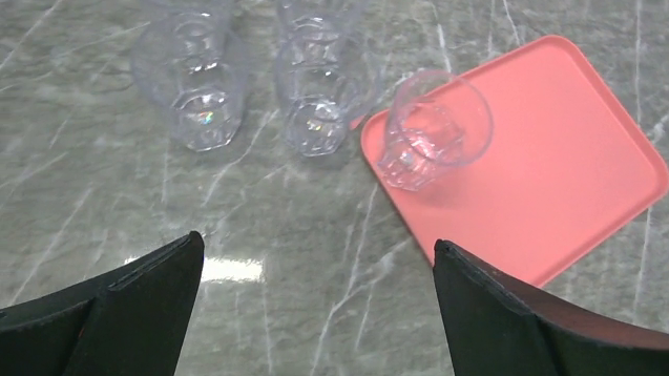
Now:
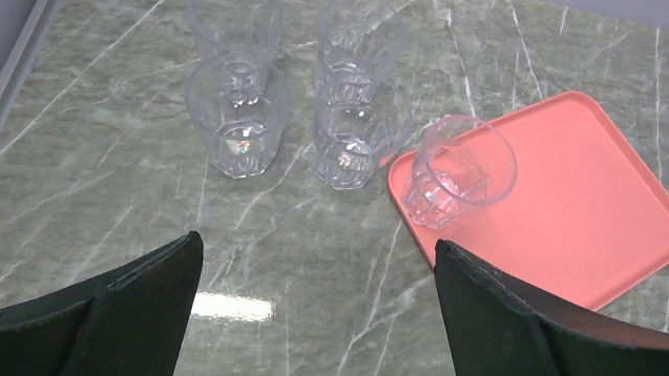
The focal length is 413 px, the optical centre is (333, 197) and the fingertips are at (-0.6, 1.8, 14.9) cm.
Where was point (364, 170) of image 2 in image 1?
[335, 135]
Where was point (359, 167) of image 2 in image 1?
[330, 131]
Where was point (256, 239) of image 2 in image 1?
[227, 215]
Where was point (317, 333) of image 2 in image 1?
[296, 305]
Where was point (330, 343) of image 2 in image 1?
[310, 315]
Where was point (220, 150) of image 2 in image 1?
[180, 123]
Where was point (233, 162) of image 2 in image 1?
[195, 134]
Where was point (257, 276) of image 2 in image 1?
[230, 253]
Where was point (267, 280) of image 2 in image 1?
[241, 256]
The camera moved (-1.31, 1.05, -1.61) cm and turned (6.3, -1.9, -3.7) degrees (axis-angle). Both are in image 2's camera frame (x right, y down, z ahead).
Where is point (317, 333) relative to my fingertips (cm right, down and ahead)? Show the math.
Same point in image 1: (296, 305)
Lens distortion: small
Corrected for the turn = (296, 305) rotated by (-6.3, 1.9, 3.7) degrees = (300, 352)
Parallax in y = 352 - 333 = 19 px
Pixels from centre = 352 - 197 = 155 px
Depth = (focal length × move down - pixels from centre × move ahead) / parallax = (413 × 1.05 - 155 × (-1.61)) / 19 = (433.65 - (-249.55)) / 19 = 683.2 / 19 = 36.0 cm
Right of the camera = (x - centre x) × depth / focal length = (317 - 333) × 36.0 / 413 = -1.4 cm
Down from the camera = (y - centre y) × depth / focal length = (333 - 197) × 36.0 / 413 = 11.9 cm
From the fingertips = (right, down, depth) - fingertips = (-1.4, 11.9, 36.0) - (-0.6, 1.8, 14.9) = (-0.8, 10.1, 21.1) cm
Would the fingertips close on that exact spot? no
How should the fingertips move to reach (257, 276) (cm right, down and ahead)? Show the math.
Same point in image 1: (230, 253)
Lens distortion: small
Corrected for the turn = (230, 253) rotated by (-6.3, 1.9, 3.7) degrees = (238, 293)
Parallax in x = 238 - 257 = -19 px
Pixels from centre = 238 - 333 = -95 px
Depth = (focal length × move right - pixels from centre × move ahead) / parallax = (413 × (-1.31) - (-95) × (-1.61)) / (-19) = (-541.03 - 152.95) / (-19) = -693.98 / (-19) = 36.5 cm
Right of the camera = (x - centre x) × depth / focal length = (257 - 333) × 36.5 / 413 = -6.7 cm
Down from the camera = (y - centre y) × depth / focal length = (276 - 197) × 36.5 / 413 = 7.0 cm
From the fingertips = (right, down, depth) - fingertips = (-6.7, 7.0, 36.5) - (-0.6, 1.8, 14.9) = (-6.1, 5.2, 21.6) cm
Would the fingertips close on that exact spot? no
